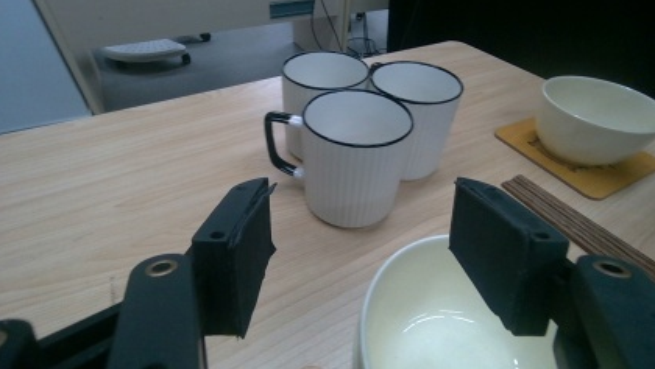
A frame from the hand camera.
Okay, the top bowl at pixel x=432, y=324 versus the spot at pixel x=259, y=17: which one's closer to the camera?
the top bowl at pixel x=432, y=324

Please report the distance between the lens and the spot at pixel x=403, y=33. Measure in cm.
147.7 cm

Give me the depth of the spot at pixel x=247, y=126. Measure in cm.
41.8 cm

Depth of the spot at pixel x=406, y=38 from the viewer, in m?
1.471 m

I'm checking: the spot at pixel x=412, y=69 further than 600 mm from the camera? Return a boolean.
false

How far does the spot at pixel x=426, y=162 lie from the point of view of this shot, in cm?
33.9 cm

